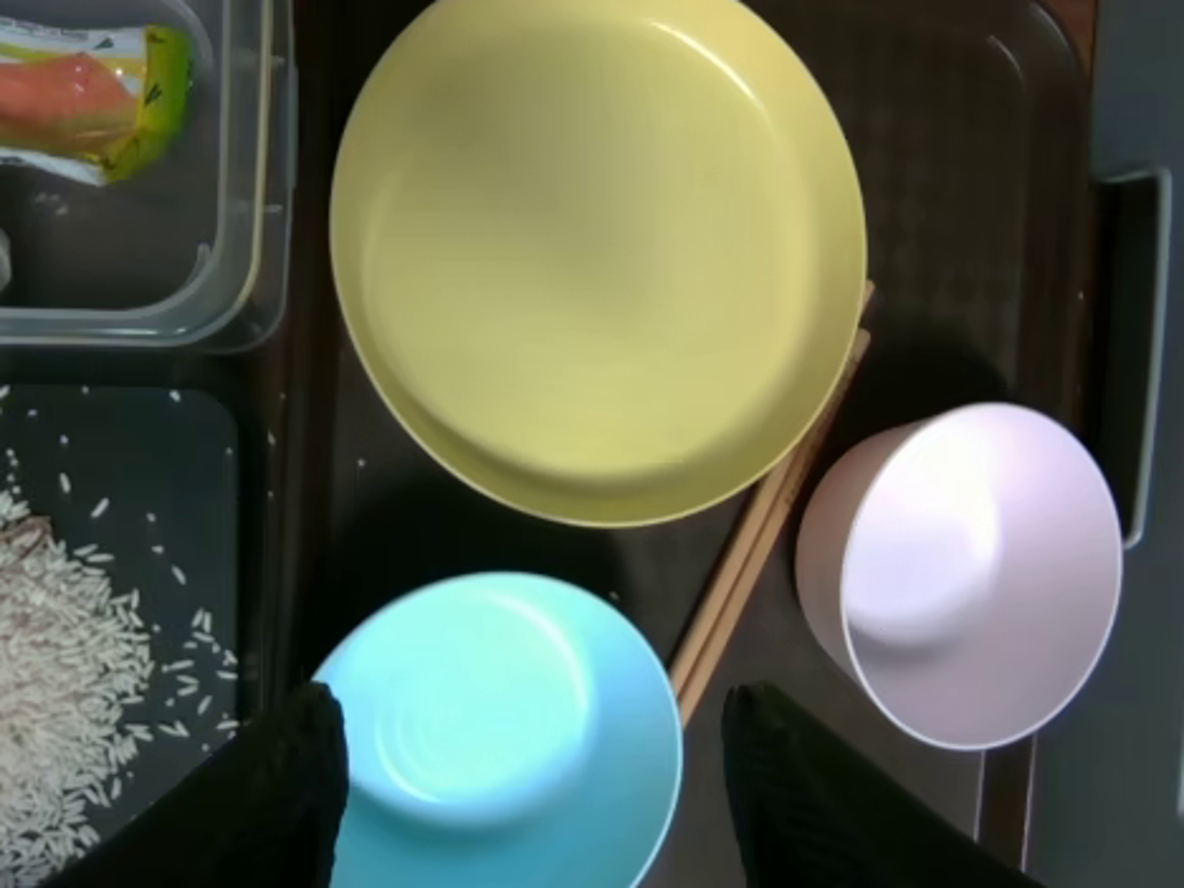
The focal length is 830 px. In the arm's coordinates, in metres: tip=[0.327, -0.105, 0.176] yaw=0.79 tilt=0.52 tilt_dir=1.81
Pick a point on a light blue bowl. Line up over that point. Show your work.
Light blue bowl: at (497, 681)
Spot straight below the gripper: (364, 527)
Error right in the picture ≈ 0.044 m
Error up in the picture ≈ -0.055 m
Picture right, in the arm's axes = (cos(yaw), sin(yaw)) = (cos(0.79), sin(0.79)) = (0.704, 0.710)
Picture up, in the arm's axes = (-sin(yaw), cos(yaw)) = (-0.710, 0.704)
Move = error right × picture right + error up × picture up = 0.044 × (0.704, 0.710) + (-0.055) × (-0.710, 0.704) = (0.070, -0.007) m
Goal = tip + move = (0.327, -0.105) + (0.070, -0.007) = (0.397, -0.112) m
Length of the move = √(0.070² + (-0.007)²) = 0.070 m
Lined up to begin with (within 0.02 m)? 0.070 ≥ 0.02, so no
